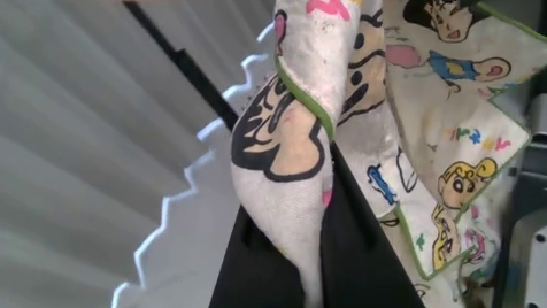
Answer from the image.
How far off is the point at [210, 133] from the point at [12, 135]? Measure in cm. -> 80.0 cm
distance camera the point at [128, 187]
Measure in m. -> Depth: 1.367 m.
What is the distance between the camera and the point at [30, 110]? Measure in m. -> Its depth is about 1.039 m.
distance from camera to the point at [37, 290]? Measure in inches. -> 45.0 in from the camera.
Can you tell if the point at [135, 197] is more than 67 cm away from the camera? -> Yep
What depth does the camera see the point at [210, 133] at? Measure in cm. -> About 167.2 cm from the camera.
